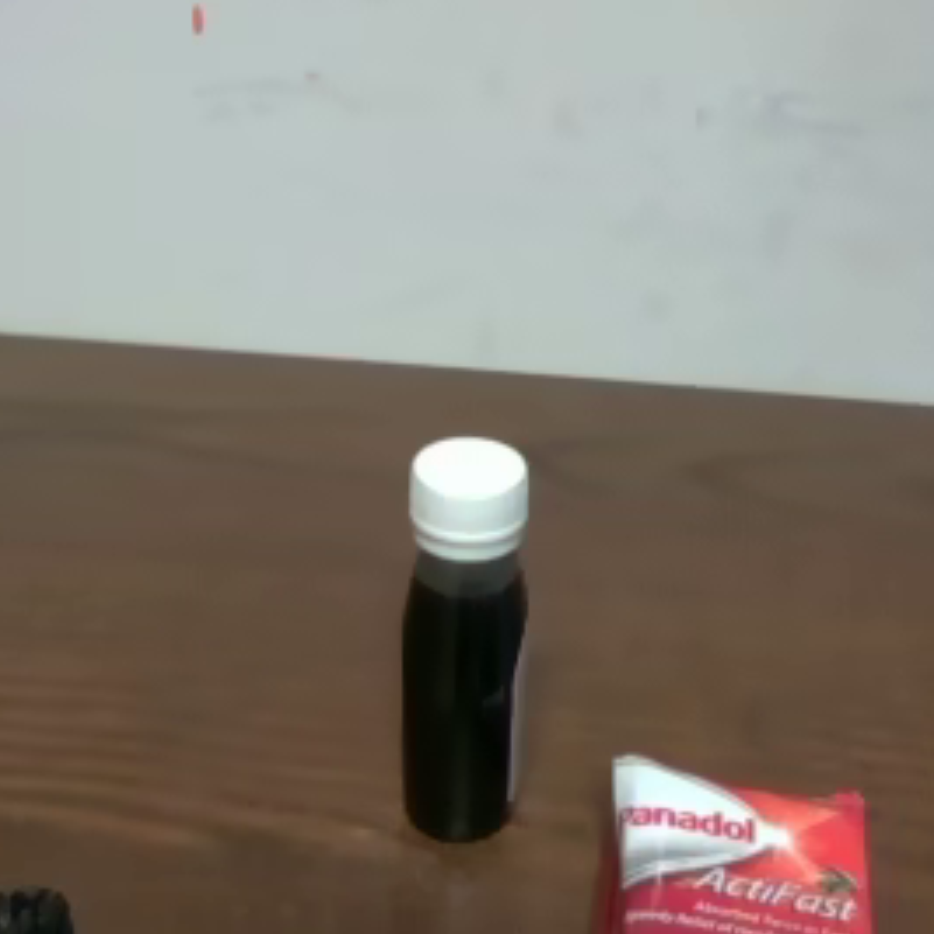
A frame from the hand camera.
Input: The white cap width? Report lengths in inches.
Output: ~1.1 in
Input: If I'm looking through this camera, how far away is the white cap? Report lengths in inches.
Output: ~11.0 in
